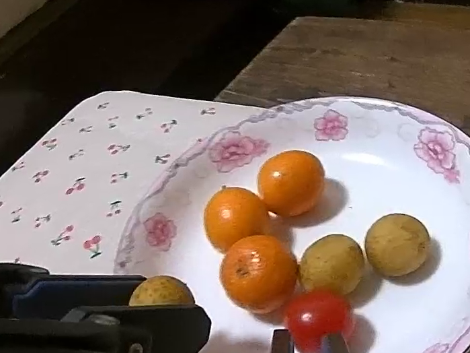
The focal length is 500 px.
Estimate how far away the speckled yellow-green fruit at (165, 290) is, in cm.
18.4
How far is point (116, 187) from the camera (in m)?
0.32
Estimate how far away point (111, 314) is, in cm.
13.8
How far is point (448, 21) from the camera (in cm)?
87.6
